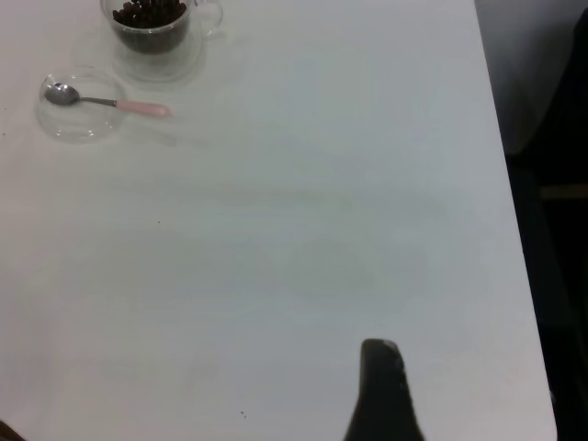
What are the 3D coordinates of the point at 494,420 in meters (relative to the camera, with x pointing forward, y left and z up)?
(0.437, -0.159, -0.151)

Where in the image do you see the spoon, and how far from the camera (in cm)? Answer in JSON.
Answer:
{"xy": [138, 108], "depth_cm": 55.8}

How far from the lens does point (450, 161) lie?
553 millimetres

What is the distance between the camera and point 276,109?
571 mm

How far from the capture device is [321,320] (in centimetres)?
46.8

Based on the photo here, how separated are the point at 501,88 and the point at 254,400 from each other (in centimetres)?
67.5

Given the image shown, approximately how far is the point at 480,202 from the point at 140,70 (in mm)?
366

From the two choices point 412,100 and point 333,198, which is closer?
point 333,198

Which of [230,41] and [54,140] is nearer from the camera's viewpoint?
[54,140]

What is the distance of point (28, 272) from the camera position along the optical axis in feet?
1.551

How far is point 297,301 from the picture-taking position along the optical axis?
474 millimetres

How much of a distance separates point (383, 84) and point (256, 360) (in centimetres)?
32.3

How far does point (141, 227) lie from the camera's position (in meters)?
0.499

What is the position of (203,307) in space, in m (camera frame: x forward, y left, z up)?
(0.468, 0.071, -0.069)

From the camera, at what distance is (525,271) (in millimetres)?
502

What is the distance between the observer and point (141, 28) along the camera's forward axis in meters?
0.552

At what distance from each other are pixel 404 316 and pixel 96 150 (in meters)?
0.323

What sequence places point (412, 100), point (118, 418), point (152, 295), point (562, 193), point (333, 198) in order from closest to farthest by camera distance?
point (118, 418) < point (152, 295) < point (333, 198) < point (412, 100) < point (562, 193)
